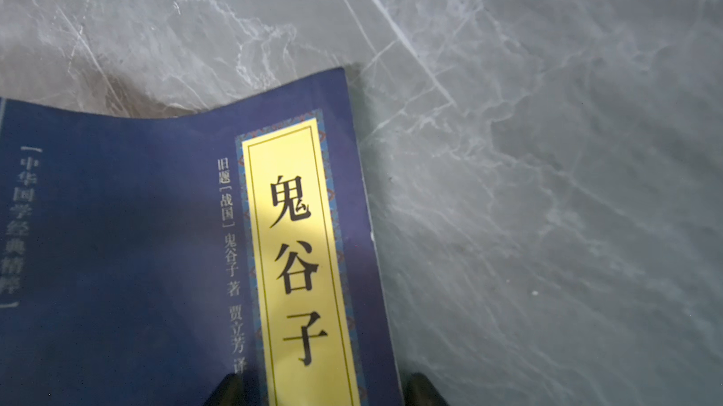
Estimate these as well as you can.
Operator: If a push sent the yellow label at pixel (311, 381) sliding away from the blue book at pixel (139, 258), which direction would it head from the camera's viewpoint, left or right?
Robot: Right.
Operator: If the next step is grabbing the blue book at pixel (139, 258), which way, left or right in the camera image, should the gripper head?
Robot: Left.
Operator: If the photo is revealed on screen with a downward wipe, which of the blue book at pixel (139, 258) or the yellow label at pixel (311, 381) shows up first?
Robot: The blue book.
